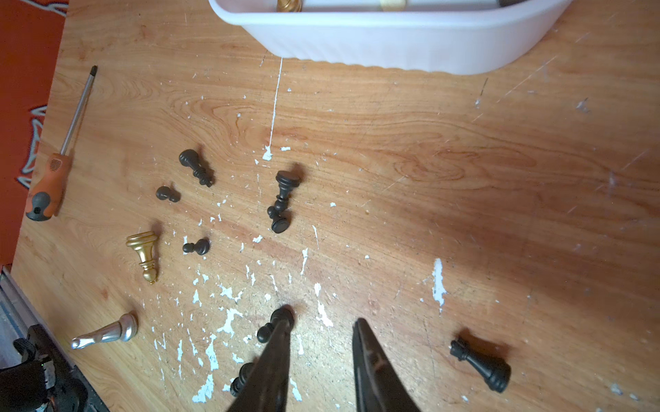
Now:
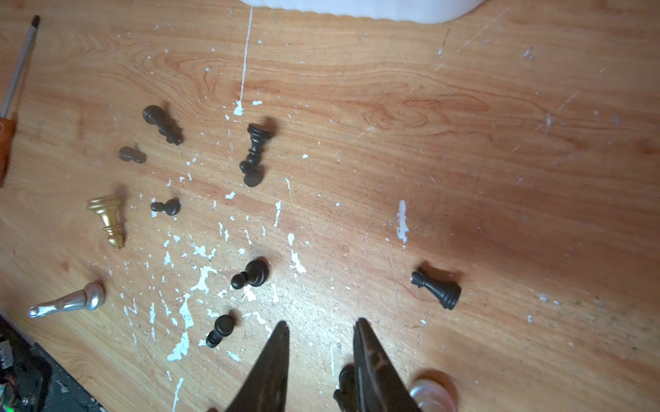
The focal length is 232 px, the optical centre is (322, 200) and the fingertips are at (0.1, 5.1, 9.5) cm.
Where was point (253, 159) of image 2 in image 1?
[281, 205]
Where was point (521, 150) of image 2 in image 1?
[578, 212]
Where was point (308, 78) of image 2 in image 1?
[336, 126]
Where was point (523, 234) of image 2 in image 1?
[585, 309]
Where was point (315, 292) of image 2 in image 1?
[343, 349]
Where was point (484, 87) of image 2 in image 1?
[530, 140]
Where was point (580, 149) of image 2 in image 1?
[654, 215]
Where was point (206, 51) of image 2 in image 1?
[238, 98]
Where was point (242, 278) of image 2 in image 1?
[267, 331]
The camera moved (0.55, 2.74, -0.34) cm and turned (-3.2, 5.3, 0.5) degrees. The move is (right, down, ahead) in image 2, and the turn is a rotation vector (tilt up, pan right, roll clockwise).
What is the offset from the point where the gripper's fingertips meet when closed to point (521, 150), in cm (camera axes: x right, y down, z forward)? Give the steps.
Match in image 1: (578, 212)
Lens distortion: small, but non-square pixels can throw off triangulation
Depth by eye ≈ 14.7 cm
Right of the camera ≈ 12.7 cm
Down from the camera ≈ -3.0 cm
From the fingertips = (right, down, depth) − fingertips = (12.7, -3.0, 14.7) − (0.1, 5.1, 9.5) = (12.6, -8.1, 5.2) cm
Between the fingers? no
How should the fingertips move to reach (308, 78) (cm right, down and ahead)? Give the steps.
Match in image 1: (336, 126)
Lens distortion: small, but non-square pixels can throw off triangulation
Depth by eye ≈ 19.7 cm
Right of the camera ≈ -1.2 cm
Down from the camera ≈ -9.7 cm
From the fingertips = (right, down, depth) − fingertips = (-1.2, -9.7, 19.7) − (0.1, 5.1, 9.5) = (-1.3, -14.8, 10.2) cm
Between the fingers? no
